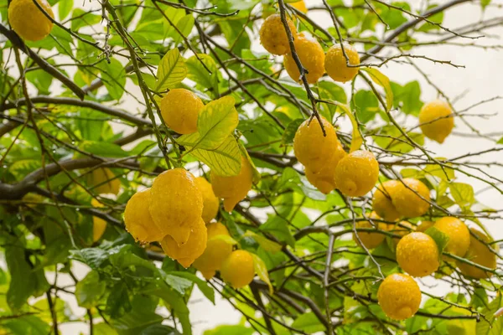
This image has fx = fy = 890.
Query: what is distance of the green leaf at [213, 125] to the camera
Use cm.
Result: 112 cm
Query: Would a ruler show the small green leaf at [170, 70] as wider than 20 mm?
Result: yes
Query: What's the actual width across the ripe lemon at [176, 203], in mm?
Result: 64 mm
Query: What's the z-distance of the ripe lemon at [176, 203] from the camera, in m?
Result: 1.05 m
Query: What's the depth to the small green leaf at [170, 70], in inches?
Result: 47 in
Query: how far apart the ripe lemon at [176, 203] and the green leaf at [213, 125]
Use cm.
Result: 13 cm
